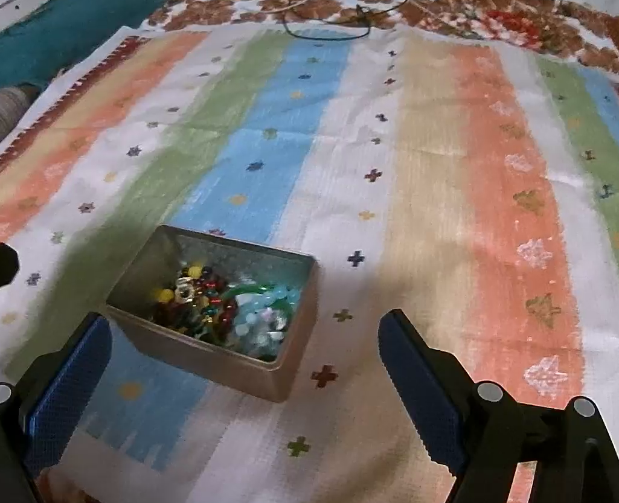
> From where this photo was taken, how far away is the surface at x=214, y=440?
Roughly 23.8 cm.
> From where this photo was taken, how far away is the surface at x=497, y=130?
Roughly 45.6 cm.
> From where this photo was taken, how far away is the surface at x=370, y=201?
Roughly 38.6 cm.
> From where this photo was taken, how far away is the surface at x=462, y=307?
Roughly 30.6 cm.
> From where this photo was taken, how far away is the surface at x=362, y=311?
Roughly 31.0 cm.
